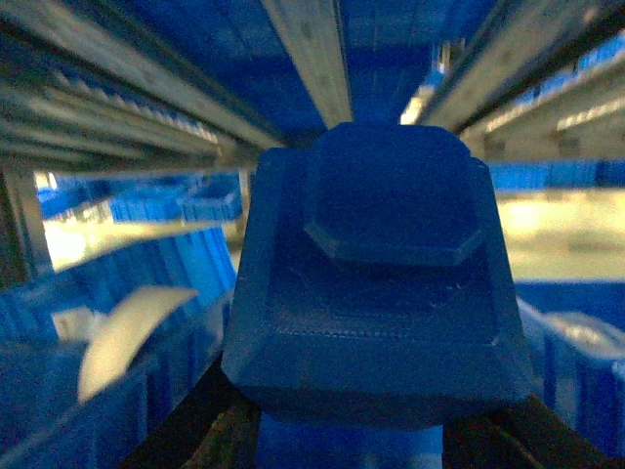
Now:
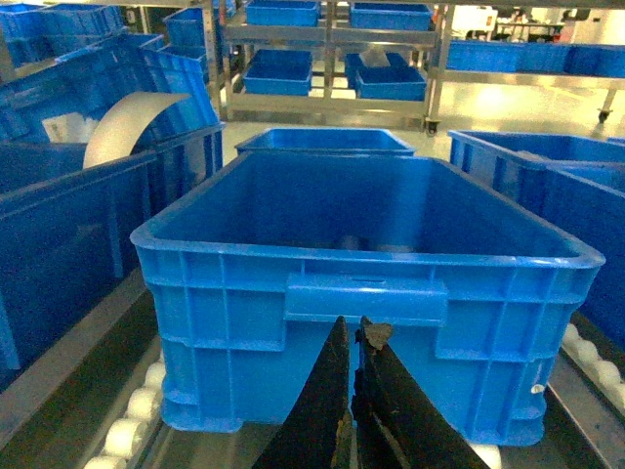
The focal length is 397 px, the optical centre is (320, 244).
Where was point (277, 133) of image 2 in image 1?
hidden
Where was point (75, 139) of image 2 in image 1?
[82, 331]
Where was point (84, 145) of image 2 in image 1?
[88, 343]
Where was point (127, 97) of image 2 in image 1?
[133, 294]
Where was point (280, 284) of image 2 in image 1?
out of view
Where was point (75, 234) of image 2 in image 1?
out of view
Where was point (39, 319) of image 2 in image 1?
out of view
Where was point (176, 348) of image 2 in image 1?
out of view
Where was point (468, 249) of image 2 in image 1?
out of view
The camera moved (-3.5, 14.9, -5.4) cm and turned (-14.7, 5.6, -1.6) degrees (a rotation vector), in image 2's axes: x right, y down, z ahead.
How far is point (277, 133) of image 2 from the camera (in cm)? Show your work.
Same point in image 1: hidden, so can't triangulate
Estimated depth ≈ 102.9 cm
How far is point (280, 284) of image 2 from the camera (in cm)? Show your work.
Same point in image 1: out of view, so can't triangulate
Estimated depth ≈ 25.7 cm
